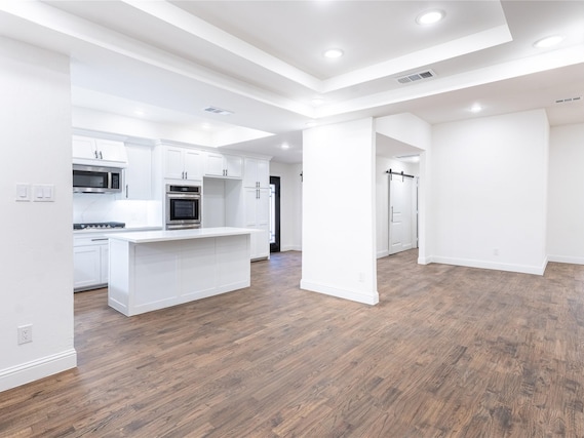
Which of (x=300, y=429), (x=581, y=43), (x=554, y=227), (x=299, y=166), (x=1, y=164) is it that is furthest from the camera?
(x=299, y=166)

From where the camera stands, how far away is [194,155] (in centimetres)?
649

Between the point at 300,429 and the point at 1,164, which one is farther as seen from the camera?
the point at 1,164

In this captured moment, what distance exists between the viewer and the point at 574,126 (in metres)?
6.72

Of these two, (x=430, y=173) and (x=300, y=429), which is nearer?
(x=300, y=429)

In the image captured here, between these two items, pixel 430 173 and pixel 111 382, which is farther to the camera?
pixel 430 173

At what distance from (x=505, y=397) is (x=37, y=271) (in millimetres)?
3426

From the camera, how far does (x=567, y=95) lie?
4.75 m

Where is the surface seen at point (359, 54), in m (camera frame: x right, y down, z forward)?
(0.67, -1.63, 3.25)

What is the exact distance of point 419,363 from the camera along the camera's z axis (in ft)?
8.80

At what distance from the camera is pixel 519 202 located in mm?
5992

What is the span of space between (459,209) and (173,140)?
5830 millimetres

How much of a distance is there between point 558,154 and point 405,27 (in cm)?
617

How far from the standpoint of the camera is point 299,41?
2.98 metres

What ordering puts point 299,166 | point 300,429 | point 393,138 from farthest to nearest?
point 299,166
point 393,138
point 300,429

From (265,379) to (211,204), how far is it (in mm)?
5599

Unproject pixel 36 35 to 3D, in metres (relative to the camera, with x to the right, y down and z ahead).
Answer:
(-1.77, -1.27, 2.23)

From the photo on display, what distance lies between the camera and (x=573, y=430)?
1.89 m

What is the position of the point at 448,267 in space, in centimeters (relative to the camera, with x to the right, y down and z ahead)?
(311, 96, 656)

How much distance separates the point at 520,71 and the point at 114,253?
4.78 m

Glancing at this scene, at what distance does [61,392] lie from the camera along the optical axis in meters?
2.23

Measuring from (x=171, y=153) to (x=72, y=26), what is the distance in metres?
3.92

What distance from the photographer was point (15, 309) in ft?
7.56
